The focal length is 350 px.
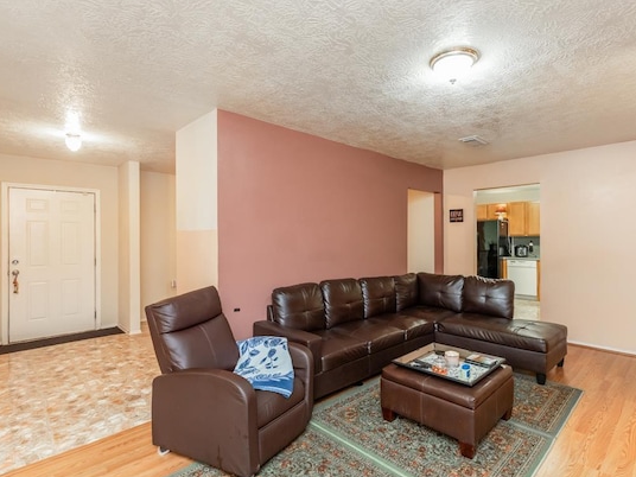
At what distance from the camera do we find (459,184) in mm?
5665

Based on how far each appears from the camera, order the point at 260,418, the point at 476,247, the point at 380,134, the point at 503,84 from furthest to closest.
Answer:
the point at 476,247 → the point at 380,134 → the point at 503,84 → the point at 260,418

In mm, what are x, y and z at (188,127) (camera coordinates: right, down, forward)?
(-1329, -1144, 3716)

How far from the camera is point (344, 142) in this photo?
14.2ft

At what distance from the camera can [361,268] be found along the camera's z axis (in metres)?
4.65

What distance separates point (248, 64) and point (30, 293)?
4844 millimetres

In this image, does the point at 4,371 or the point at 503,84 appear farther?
the point at 4,371

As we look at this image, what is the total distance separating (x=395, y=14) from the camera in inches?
70.6

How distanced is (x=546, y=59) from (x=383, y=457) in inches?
109

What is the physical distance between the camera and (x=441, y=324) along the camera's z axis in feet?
12.5

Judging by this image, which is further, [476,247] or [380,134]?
[476,247]

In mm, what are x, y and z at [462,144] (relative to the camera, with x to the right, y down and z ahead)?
(1795, -1166, 4220)

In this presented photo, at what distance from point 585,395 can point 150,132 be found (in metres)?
4.98

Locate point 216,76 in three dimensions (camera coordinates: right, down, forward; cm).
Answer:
(-72, -116, 257)

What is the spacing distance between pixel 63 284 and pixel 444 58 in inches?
228

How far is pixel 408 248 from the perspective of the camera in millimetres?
5817

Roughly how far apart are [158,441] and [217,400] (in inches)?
26.3

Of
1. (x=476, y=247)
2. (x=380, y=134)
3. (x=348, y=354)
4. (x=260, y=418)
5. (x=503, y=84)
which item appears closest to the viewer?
(x=260, y=418)

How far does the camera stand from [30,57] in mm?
2362

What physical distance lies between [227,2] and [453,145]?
10.9 ft

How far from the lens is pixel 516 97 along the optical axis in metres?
2.80

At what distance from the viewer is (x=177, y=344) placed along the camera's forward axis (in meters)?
2.39

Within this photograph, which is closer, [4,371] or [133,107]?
[133,107]
